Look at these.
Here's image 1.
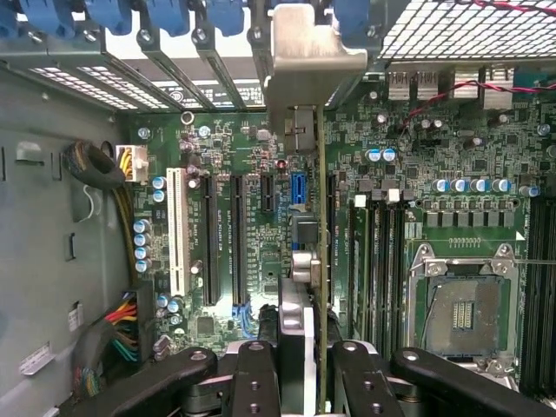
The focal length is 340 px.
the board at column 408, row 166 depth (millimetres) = 232
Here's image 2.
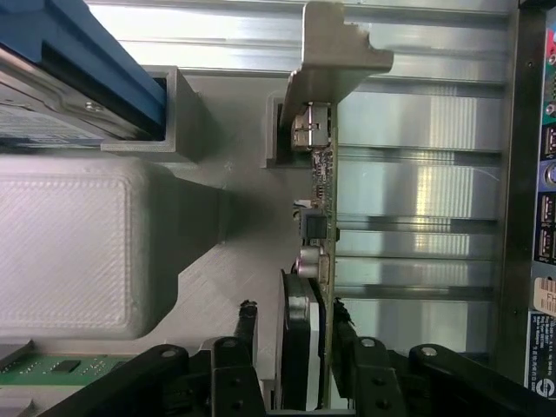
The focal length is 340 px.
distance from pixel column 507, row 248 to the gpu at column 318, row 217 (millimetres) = 127
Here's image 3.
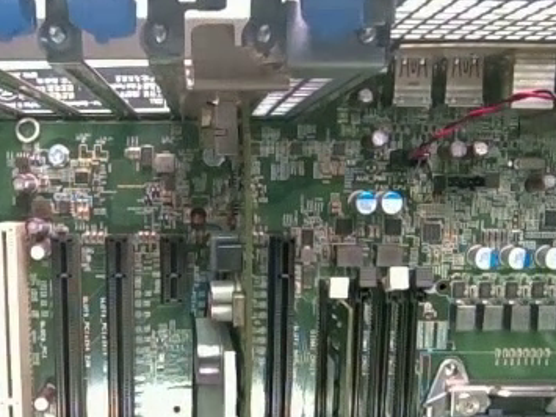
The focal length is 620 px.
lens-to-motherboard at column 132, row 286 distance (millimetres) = 228
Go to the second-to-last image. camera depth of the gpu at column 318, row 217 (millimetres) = 123
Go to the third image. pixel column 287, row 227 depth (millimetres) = 237
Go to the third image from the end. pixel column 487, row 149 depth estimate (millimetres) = 230
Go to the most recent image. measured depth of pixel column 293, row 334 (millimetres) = 238
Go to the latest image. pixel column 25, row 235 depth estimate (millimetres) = 220
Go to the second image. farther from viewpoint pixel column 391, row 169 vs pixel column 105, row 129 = pixel column 391, row 169
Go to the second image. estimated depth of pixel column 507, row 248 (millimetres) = 184
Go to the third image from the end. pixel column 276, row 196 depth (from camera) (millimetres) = 235
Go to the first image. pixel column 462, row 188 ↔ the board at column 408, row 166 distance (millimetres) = 37
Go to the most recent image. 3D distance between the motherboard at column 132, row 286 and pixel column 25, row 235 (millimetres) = 44
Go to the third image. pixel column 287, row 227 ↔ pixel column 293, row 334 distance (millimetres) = 41
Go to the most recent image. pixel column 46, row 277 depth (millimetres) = 224
